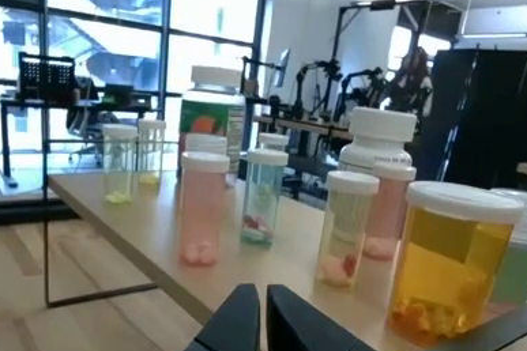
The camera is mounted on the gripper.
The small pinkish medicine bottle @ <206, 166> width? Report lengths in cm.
Roughly 2.3 centimetres.
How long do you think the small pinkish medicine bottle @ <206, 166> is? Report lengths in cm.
Roughly 6.2 centimetres.
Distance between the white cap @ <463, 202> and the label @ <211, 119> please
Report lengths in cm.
Roughly 28.4 centimetres.
